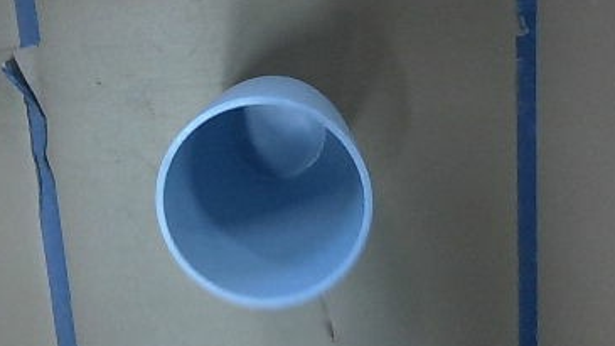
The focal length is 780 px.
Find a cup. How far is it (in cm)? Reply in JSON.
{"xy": [263, 181], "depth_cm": 38.4}
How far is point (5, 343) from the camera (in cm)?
41.0
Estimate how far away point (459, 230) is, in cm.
39.6
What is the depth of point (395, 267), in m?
0.401
